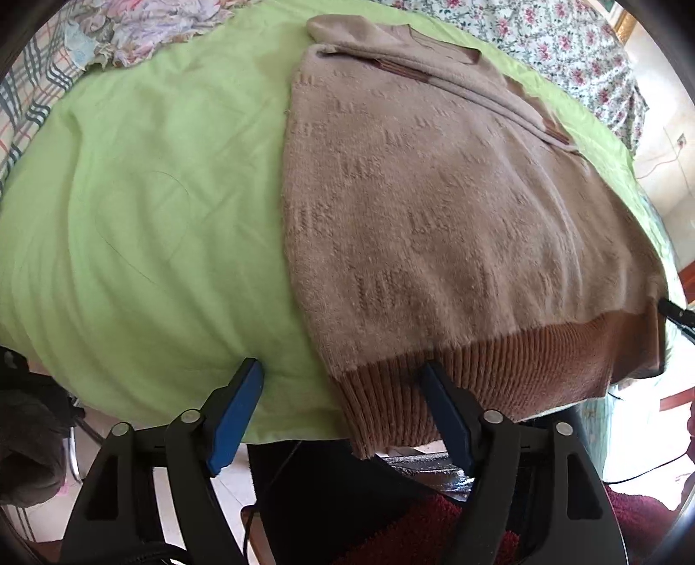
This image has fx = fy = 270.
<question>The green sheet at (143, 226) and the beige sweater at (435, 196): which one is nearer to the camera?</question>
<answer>the green sheet</answer>
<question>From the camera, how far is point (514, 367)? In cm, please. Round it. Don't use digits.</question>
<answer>twelve centimetres</answer>
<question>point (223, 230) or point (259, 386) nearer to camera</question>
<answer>point (259, 386)</answer>
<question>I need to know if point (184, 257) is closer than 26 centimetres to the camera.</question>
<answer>yes</answer>
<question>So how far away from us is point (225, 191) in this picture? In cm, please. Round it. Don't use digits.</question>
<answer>fourteen centimetres</answer>
